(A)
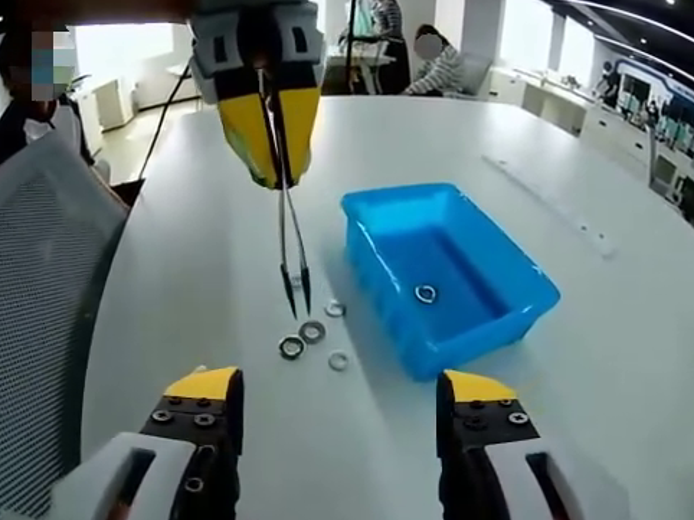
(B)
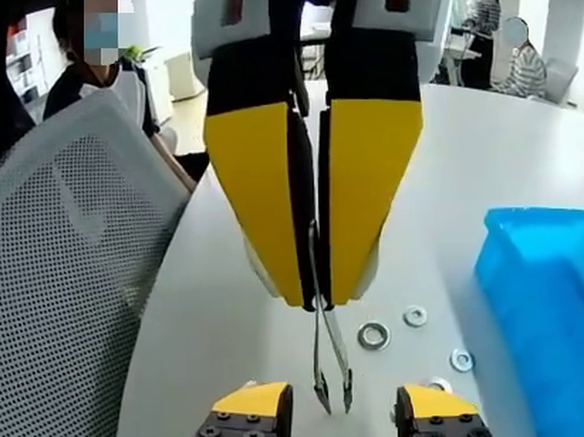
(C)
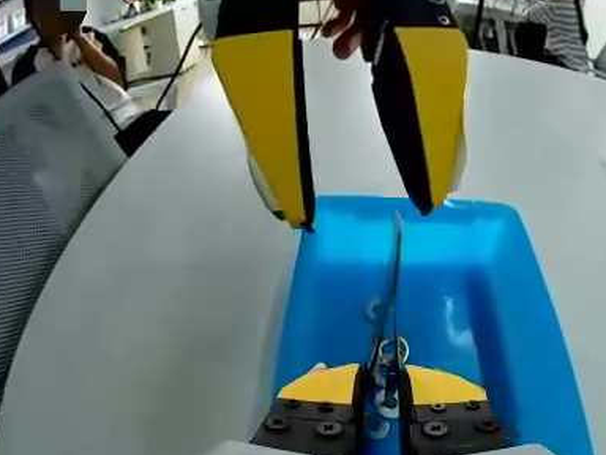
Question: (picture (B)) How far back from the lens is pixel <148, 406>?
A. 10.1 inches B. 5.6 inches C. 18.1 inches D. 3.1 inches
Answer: B.

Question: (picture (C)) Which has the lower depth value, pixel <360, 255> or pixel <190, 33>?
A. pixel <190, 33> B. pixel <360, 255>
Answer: B.

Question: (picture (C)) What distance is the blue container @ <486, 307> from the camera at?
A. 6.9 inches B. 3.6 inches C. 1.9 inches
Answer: A.

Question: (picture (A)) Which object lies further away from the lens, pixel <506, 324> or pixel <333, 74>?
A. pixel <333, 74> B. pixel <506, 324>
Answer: A.

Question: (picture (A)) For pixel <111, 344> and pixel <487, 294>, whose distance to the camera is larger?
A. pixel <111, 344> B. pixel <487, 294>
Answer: B.

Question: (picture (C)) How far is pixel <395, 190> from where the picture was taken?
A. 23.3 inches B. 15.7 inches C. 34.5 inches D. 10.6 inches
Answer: D.

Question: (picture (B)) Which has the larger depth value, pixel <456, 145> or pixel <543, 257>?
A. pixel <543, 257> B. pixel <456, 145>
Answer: B.

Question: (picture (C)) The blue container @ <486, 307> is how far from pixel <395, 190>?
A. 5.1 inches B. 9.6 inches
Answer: A.

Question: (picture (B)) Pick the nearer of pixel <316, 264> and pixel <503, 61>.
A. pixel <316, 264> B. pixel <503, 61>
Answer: A.

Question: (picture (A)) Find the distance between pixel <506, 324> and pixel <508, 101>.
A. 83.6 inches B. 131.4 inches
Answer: B.

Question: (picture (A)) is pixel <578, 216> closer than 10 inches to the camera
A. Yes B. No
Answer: B.

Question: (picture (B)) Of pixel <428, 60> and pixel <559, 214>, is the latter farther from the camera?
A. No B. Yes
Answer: B.

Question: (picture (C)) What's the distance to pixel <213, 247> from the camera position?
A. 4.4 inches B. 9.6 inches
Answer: B.

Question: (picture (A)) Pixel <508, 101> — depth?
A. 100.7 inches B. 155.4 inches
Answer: A.

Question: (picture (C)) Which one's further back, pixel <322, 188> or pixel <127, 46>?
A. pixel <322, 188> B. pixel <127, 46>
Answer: B.

